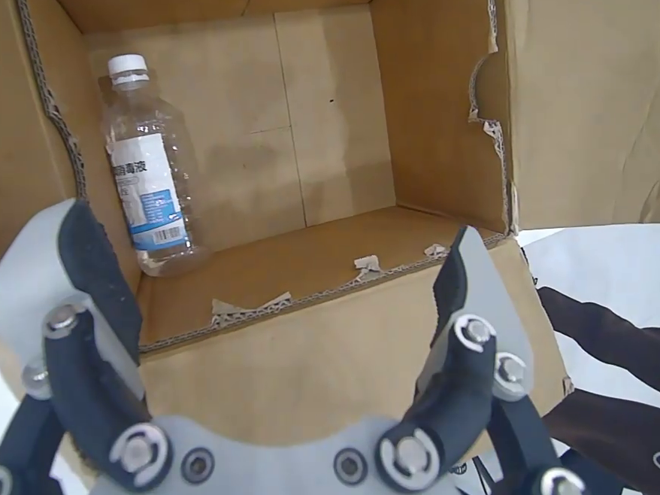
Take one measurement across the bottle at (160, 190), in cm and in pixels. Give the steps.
Physical size: about 18.9 cm
Endpoints: (126, 54), (181, 273)
Size in pixels = sqrt((181 - 126)^2 + (273 - 54)^2) = 226 px
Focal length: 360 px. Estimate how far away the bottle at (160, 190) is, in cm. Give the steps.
Distance from the camera = focal length * physical size / size in pixels = 360 * 18.9 / 226 = 30.1 cm
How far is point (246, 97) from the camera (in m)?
0.359
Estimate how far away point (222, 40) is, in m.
0.345
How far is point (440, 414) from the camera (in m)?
0.065
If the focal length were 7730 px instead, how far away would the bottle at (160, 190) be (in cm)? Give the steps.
Distance from the camera = focal length * physical size / size in pixels = 7730 * 18.9 / 226 = 646.4 cm
